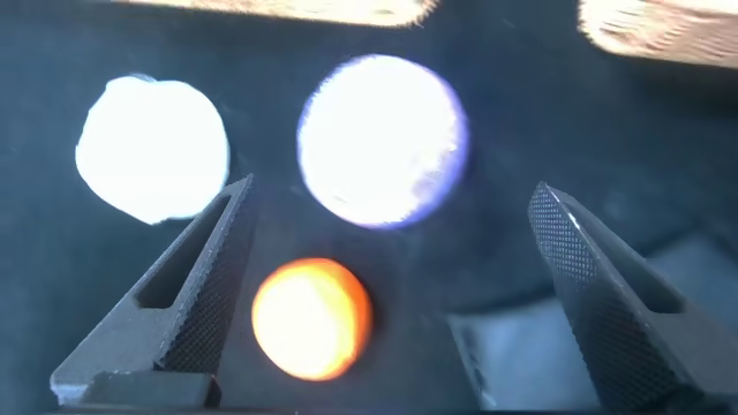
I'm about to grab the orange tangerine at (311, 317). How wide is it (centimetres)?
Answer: 7.7 cm
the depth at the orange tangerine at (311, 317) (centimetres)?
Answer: 22.7 cm
